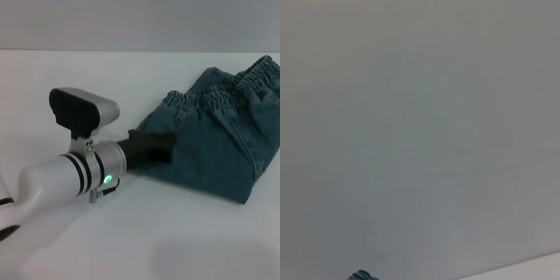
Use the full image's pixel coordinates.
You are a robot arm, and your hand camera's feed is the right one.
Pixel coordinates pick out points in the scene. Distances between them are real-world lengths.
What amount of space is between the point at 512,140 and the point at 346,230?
0.27 meters

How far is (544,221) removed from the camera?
50.4 centimetres

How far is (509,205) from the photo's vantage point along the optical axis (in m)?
0.50

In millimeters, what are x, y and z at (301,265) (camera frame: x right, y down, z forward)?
(-176, 186, 520)

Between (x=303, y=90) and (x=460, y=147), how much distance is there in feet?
0.75

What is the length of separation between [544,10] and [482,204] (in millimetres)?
267

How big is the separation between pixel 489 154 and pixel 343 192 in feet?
0.69

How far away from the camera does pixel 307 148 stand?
49.7cm

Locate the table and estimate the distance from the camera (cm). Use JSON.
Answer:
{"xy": [559, 265], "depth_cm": 48.8}

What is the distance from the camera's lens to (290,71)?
18.90 inches

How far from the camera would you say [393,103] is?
0.48 meters

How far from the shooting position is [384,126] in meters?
0.48

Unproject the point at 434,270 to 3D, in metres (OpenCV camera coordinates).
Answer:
(0.021, 0.188, 0.514)

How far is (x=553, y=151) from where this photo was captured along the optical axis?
49.0 centimetres

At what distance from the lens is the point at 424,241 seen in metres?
0.51
